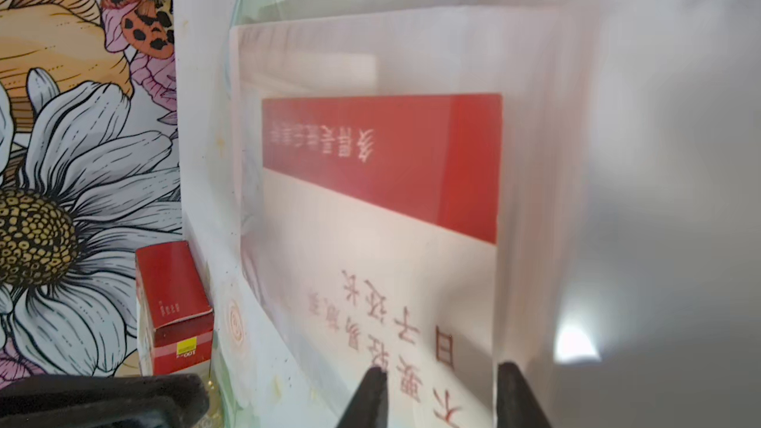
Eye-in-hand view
Robot, is the red box near (173, 307) under 10 inches from your finger tips? Answer: Nope
